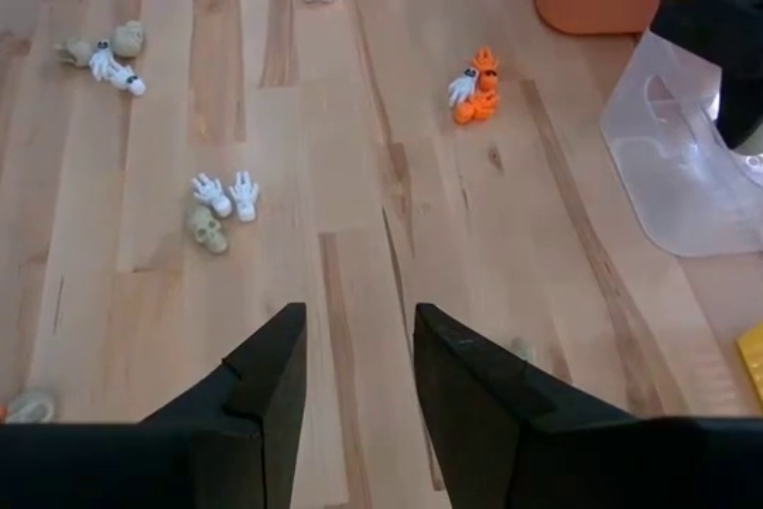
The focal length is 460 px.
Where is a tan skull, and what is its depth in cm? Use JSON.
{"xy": [206, 231], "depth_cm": 28.5}
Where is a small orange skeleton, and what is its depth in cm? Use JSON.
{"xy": [476, 108], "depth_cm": 32.4}
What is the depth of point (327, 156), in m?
0.323
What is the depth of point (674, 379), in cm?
25.2
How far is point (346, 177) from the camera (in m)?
0.315
